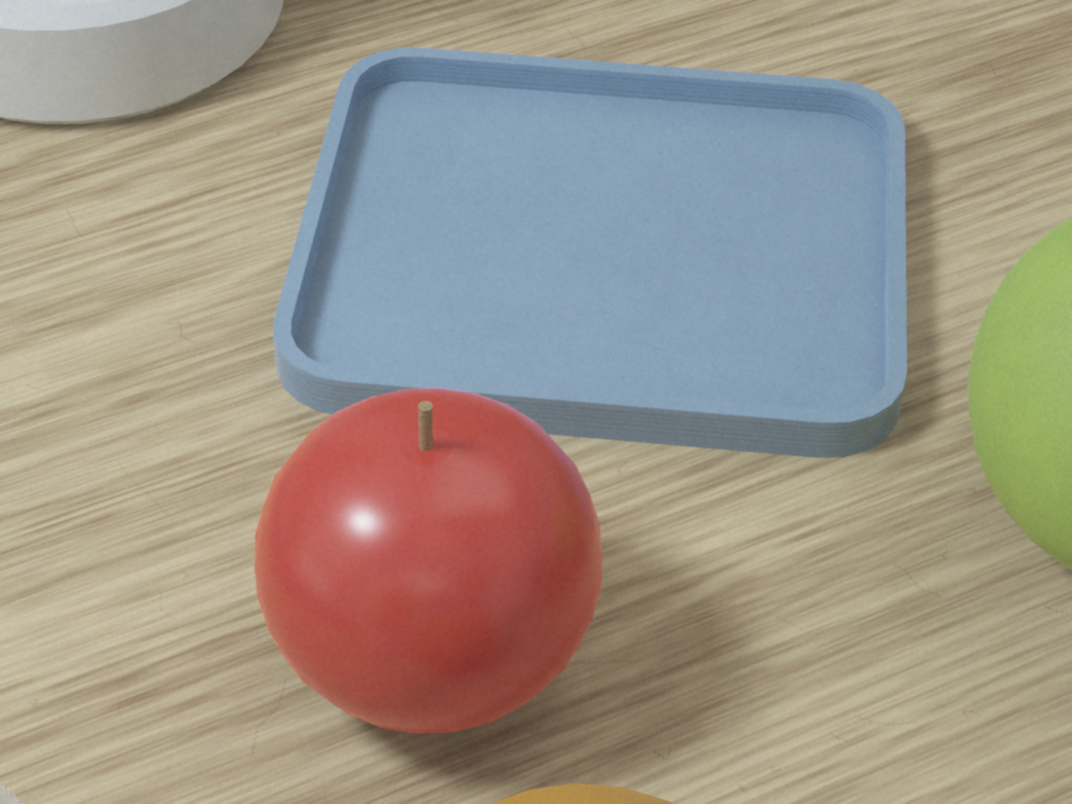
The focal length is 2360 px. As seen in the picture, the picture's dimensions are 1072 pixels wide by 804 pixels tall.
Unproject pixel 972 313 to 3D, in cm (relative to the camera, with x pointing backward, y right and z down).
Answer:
(-54.2, 10.0, -2.0)

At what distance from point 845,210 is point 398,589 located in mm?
195

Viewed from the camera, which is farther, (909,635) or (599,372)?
(599,372)

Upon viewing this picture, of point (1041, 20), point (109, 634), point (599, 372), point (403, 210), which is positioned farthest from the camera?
point (1041, 20)

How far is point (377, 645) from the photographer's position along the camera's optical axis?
41.6 cm

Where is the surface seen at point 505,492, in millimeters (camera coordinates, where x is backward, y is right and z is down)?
(-421, -5, 16)

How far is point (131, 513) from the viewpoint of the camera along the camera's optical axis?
1.618 ft

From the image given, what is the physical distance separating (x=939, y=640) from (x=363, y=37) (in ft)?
0.779

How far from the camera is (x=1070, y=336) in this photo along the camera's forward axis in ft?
1.449

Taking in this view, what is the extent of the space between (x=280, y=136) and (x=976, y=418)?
0.203 meters

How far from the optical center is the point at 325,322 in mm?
532

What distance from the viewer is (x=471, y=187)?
1.860 ft

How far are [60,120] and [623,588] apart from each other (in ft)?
0.654

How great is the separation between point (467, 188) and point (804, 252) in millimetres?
82

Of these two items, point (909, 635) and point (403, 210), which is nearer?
point (909, 635)

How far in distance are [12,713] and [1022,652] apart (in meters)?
0.198

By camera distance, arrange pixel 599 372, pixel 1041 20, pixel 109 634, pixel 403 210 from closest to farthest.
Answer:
pixel 109 634, pixel 599 372, pixel 403 210, pixel 1041 20

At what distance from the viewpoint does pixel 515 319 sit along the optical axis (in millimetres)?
534

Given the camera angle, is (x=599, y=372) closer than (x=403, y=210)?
Yes

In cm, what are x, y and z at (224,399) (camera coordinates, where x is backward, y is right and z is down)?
(-51.8, -6.8, 0.0)

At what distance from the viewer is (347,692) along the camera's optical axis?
0.427m

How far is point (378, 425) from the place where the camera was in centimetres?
42.9

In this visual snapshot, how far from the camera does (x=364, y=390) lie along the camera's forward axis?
20.02 inches
